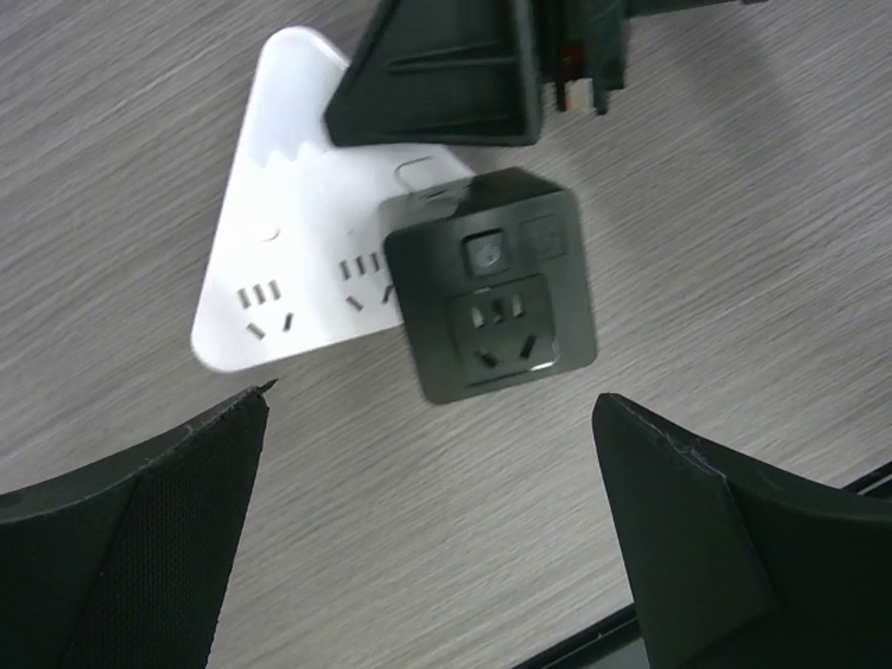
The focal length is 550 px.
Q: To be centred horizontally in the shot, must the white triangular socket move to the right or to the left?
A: right
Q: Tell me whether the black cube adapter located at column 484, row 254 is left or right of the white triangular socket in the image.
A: right
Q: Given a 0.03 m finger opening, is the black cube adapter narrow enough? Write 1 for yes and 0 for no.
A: 0
